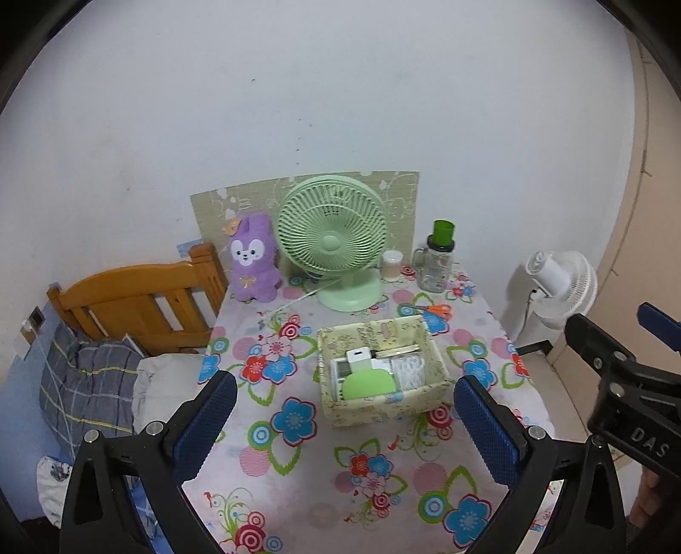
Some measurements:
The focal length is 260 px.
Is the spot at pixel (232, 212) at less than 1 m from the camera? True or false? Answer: True.
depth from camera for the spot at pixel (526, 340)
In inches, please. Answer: 48.4
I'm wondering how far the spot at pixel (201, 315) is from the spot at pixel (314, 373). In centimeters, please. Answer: 53.4
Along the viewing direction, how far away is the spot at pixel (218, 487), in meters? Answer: 0.318
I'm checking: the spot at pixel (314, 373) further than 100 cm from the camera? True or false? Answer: False.
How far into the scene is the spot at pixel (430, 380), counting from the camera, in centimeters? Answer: 42.6
